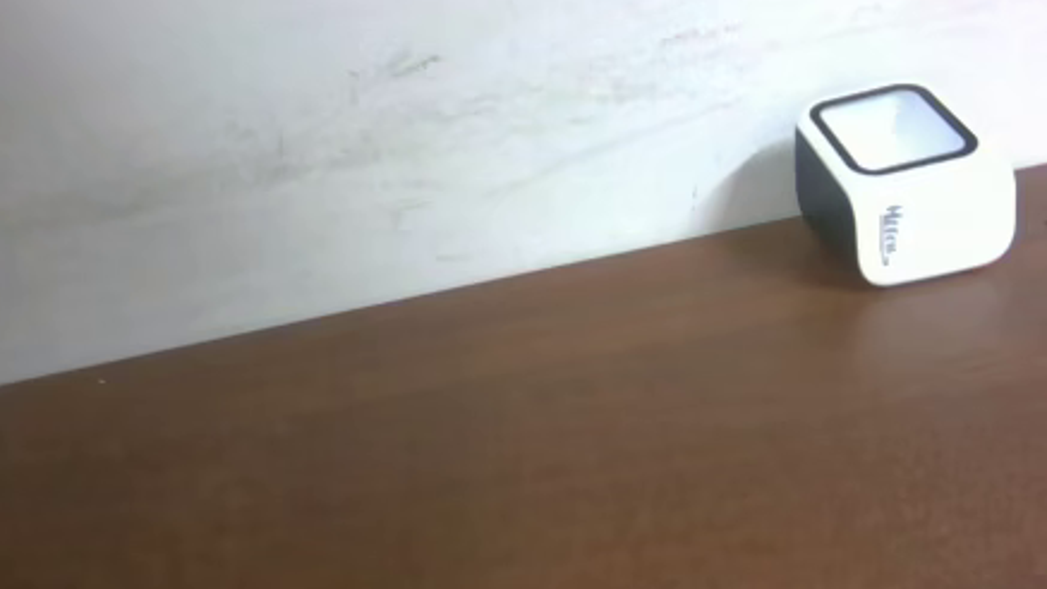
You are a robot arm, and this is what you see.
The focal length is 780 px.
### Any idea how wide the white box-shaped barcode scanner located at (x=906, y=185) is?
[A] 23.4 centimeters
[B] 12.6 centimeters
B

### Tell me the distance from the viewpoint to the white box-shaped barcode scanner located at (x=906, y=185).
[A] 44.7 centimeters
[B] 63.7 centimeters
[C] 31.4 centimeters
A

